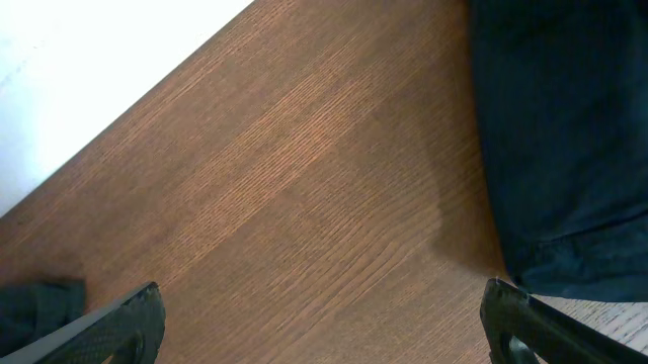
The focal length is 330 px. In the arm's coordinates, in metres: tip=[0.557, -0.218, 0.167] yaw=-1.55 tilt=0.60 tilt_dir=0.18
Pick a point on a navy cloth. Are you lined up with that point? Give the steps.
Navy cloth: pixel (561, 49)
Where the gripper would land if it went straight down: (346, 253)
Error right in the picture ≈ 0.158 m
Error up in the picture ≈ 0.152 m
Picture right, in the arm's axes = (cos(yaw), sin(yaw)) = (cos(-1.55), sin(-1.55)) = (0.021, -1.000)
Picture up, in the arm's axes = (-sin(yaw), cos(yaw)) = (1.000, 0.021)
Move = error right × picture right + error up × picture up = 0.158 × (0.021, -1.000) + 0.152 × (1.000, 0.021) = (0.155, -0.155) m
Goal = tip + move = (0.557, -0.218) + (0.155, -0.155) = (0.712, -0.373) m
Distance to move = √(0.155² + (-0.155)²) = 0.219 m
Lined up (within 0.02 m)? 0.219 ≥ 0.02, so no
